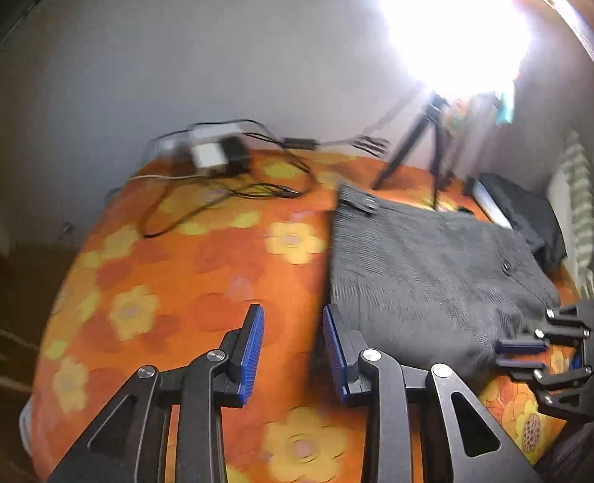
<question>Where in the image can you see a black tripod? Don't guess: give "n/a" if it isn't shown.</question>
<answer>column 437, row 149</answer>
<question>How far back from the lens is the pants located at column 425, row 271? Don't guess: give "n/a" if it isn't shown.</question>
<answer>9.4 inches</answer>
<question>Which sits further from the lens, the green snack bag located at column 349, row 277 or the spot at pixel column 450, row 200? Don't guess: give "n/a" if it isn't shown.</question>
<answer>n/a</answer>
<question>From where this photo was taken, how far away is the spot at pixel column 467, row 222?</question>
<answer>11.8 inches</answer>
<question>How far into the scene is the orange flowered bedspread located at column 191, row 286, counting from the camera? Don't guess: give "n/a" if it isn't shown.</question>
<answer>8.7 inches</answer>
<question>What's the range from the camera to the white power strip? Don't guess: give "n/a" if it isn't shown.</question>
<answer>13.7 inches</answer>
